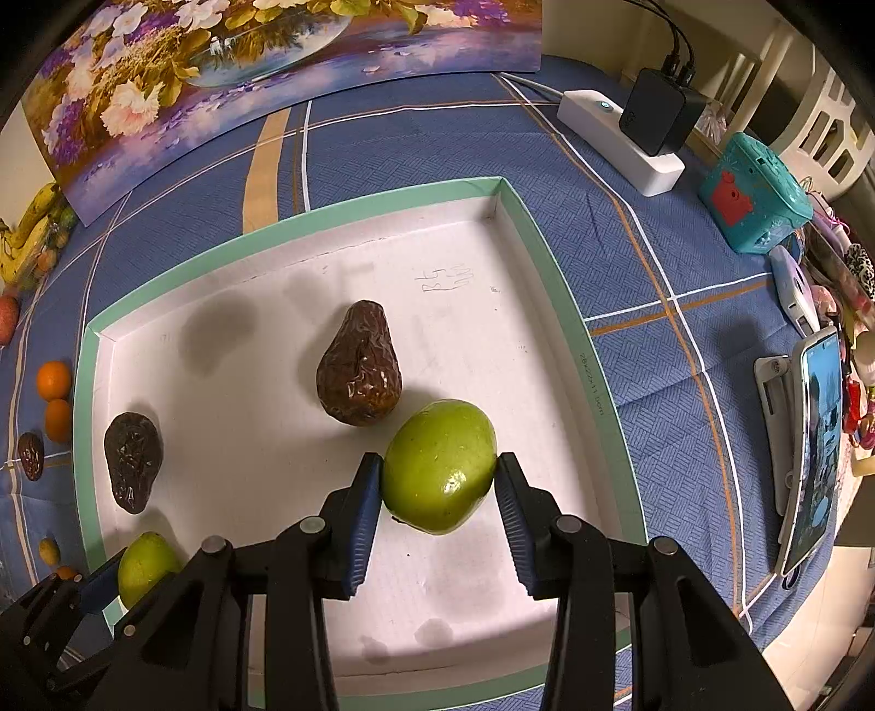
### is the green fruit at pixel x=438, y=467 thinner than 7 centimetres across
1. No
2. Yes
2.

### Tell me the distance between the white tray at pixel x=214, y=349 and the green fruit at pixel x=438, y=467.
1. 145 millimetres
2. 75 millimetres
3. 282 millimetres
1.

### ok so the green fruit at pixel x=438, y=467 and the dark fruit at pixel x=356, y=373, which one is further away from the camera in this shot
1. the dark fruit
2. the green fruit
1.

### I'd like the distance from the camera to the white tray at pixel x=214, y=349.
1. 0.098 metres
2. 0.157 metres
2.

